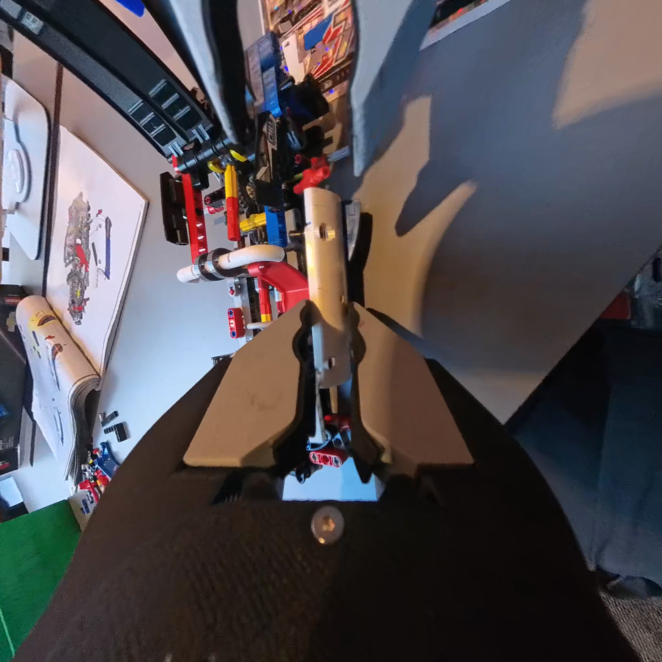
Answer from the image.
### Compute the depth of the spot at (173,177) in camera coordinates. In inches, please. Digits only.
7.1

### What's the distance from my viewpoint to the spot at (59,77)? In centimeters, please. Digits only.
34.3

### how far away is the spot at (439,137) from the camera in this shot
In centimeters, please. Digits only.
14.6

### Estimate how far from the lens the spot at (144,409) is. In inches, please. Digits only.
12.9

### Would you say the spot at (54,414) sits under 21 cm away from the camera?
no

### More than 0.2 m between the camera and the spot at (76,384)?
yes

